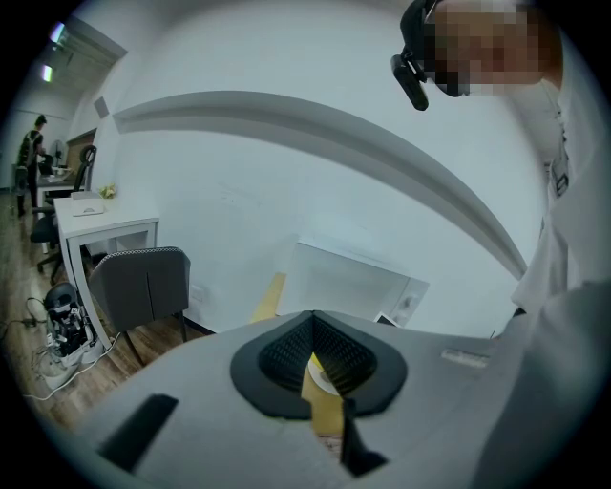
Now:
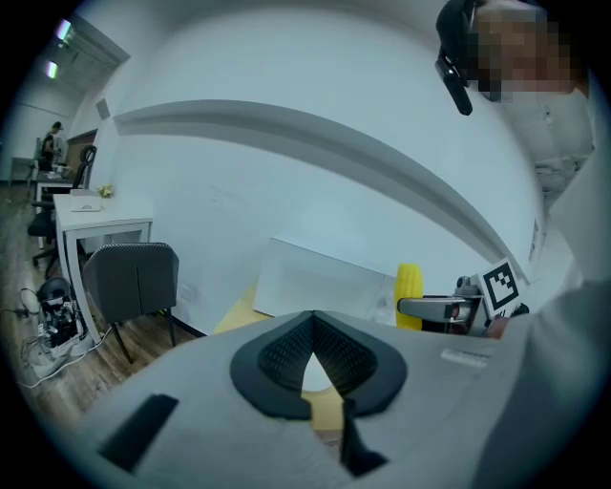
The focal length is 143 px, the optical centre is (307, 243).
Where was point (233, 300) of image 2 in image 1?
[247, 300]
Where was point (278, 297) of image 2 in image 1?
[303, 302]
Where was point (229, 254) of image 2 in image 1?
[242, 254]
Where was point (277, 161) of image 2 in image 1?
[291, 156]
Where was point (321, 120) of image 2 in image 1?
[339, 113]
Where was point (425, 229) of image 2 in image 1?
[439, 227]
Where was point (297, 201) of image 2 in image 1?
[313, 198]
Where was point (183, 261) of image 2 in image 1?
[194, 261]
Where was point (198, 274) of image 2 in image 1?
[209, 274]
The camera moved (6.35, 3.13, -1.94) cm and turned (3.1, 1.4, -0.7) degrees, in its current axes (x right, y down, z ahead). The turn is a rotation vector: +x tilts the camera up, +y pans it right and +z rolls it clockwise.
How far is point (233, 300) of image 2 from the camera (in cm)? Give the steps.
In image 1: (247, 300)
Lens distortion: too large to triangulate
Depth by eye ≈ 77.3 cm
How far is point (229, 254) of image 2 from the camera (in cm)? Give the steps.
In image 1: (242, 254)
Lens distortion: small
Corrected for the turn = (242, 254) rotated by (-3.1, -1.4, 0.7) degrees = (237, 261)
Shift in x = 237 - 229 = 8 px, too small to triangulate
Depth by eye ≈ 72.6 cm
